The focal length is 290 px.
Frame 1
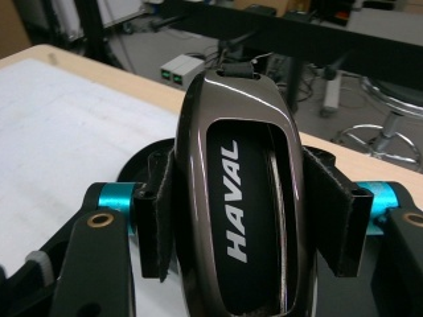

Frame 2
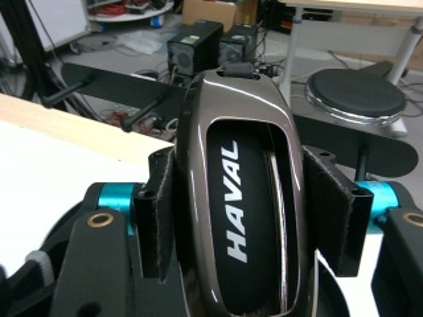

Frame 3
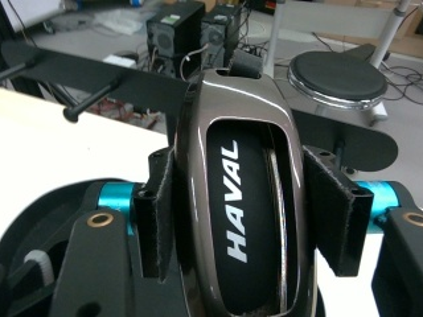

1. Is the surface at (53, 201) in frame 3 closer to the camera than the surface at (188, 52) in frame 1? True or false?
true
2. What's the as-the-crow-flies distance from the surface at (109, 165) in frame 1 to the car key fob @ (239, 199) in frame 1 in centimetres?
~31.0 centimetres
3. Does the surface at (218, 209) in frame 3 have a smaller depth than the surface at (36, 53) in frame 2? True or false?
true
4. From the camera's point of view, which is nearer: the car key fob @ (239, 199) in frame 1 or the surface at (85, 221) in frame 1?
the surface at (85, 221) in frame 1
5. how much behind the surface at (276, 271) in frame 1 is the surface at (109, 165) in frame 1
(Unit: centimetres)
~28.1 centimetres
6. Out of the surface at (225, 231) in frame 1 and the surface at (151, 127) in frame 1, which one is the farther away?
the surface at (151, 127) in frame 1
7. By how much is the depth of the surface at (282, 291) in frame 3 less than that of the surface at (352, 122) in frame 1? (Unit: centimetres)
142.4 centimetres
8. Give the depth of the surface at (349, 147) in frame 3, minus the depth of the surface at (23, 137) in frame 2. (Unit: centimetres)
-31.6 centimetres
